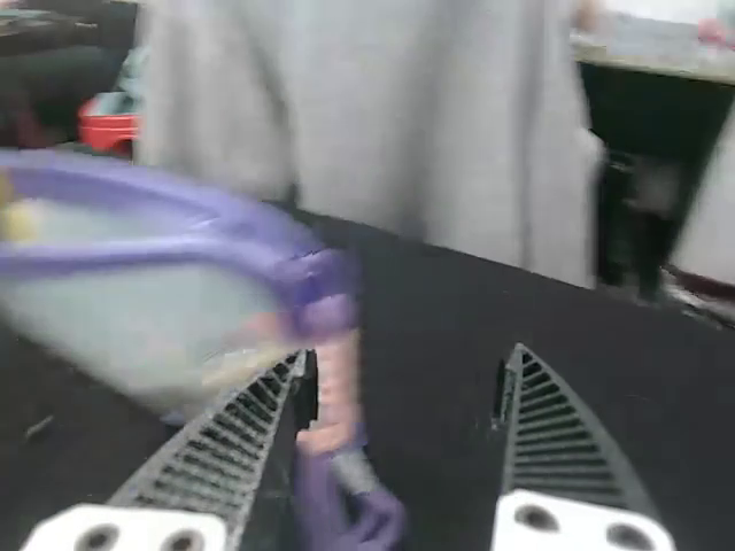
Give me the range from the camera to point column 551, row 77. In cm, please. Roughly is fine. about 48 cm
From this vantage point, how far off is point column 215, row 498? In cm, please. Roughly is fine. about 8 cm
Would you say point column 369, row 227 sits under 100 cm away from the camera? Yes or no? yes
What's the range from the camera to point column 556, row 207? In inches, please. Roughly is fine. about 21 in
